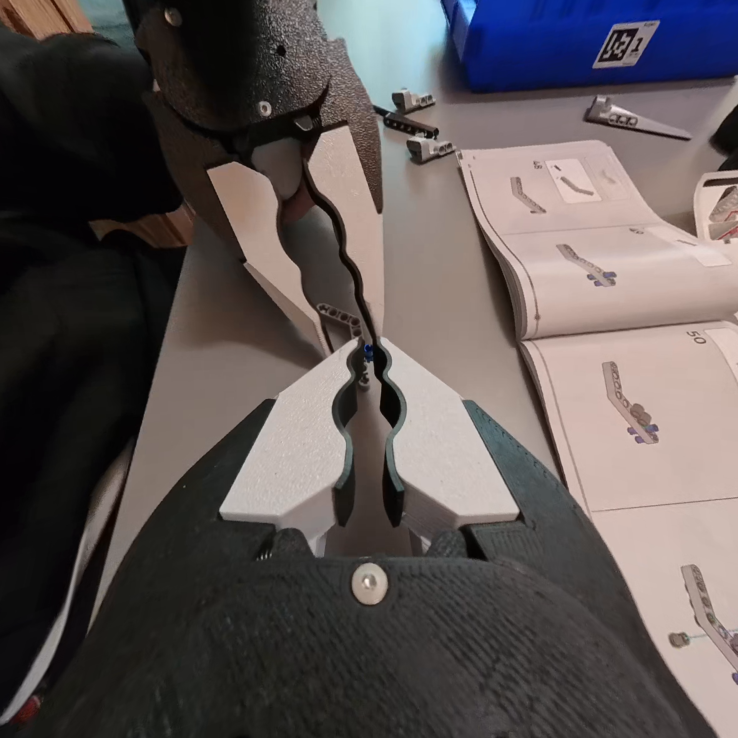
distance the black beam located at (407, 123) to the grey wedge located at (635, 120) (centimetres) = 20.0
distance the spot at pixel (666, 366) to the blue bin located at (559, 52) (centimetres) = 30.7
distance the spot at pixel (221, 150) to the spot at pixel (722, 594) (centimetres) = 29.1
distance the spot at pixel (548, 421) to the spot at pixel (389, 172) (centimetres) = 23.4
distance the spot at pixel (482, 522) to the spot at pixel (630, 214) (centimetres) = 27.8
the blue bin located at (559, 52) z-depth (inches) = 11.1
